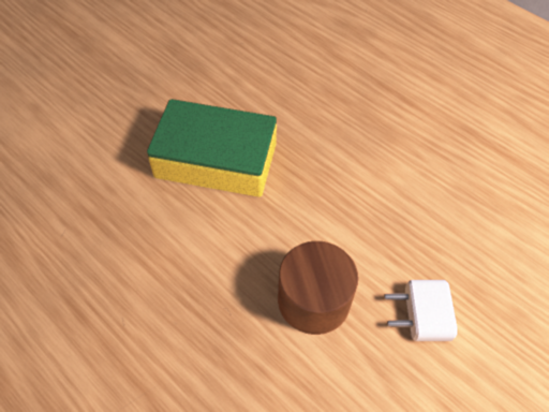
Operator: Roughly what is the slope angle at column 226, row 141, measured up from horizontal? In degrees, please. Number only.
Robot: 0
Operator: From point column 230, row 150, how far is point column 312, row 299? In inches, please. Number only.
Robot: 5.2
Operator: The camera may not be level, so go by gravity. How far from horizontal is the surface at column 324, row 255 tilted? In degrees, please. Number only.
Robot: 0
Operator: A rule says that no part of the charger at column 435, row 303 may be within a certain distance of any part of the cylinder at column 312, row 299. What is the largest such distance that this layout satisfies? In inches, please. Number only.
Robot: 0.8
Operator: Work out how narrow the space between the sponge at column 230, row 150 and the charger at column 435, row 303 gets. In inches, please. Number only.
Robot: 4.6
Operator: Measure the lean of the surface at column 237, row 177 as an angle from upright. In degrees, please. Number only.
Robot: 1
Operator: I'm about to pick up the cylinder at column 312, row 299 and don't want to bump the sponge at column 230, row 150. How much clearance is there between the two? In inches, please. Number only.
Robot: 2.6
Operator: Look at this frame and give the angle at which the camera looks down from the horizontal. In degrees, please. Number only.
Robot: 57
